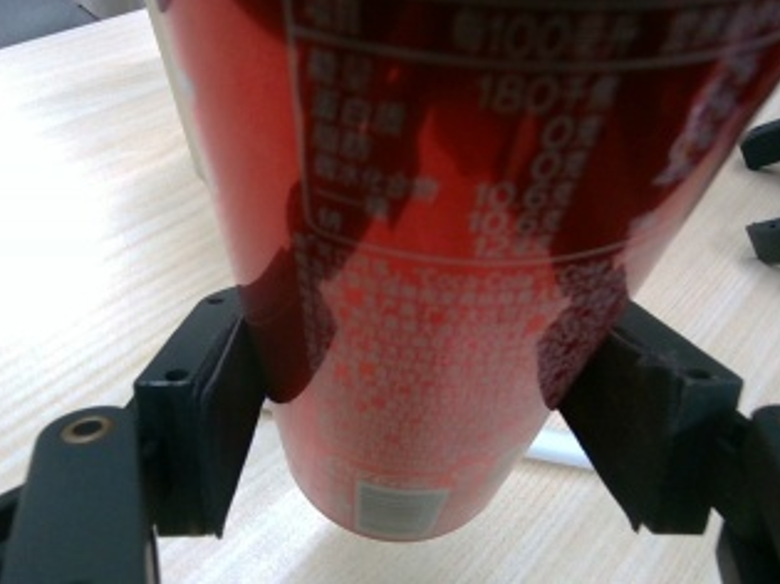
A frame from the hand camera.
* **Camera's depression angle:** 50°
